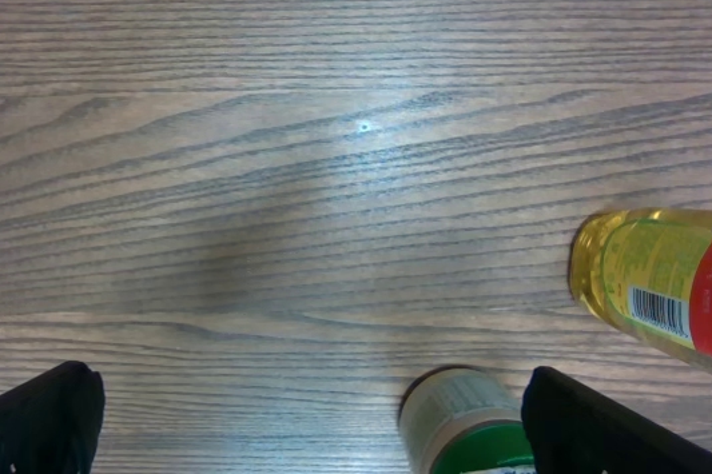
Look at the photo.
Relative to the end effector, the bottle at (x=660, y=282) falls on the right.
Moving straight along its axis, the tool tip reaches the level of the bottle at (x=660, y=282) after eight centimetres.
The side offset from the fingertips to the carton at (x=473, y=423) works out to eight centimetres to the right.
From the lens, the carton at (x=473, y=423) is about nineteen centimetres away.
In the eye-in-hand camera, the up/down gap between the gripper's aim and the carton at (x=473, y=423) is nine centimetres down.
